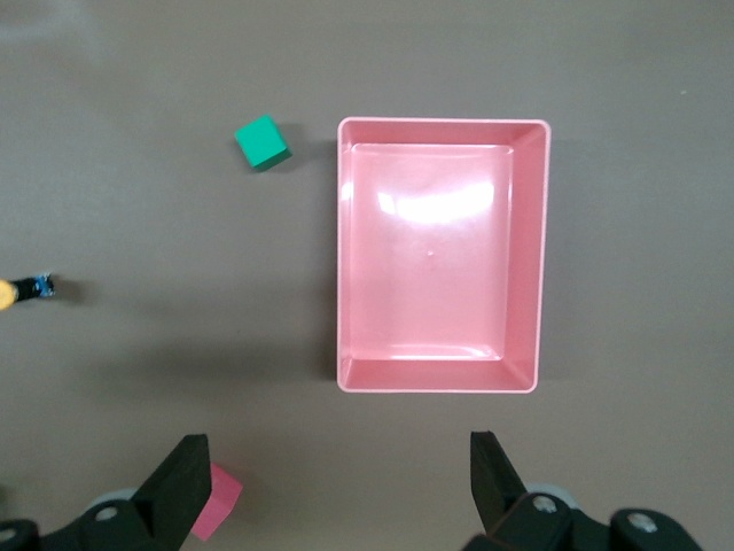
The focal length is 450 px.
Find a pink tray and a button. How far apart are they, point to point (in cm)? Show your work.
Pink tray: pixel (539, 253), depth ≈ 52.9 cm
Button: pixel (12, 293), depth ≈ 54.2 cm
Offset across the image ≈ 64.6 cm
Depth offset = 54.2 − 52.9 = 1.3 cm
Straight-line distance = √(offset across the image² + depth offset²) = √(64.6² + 1.3²) = 64.6 cm
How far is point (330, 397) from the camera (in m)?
0.639
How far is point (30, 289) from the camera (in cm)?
58.0
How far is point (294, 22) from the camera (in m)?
0.579
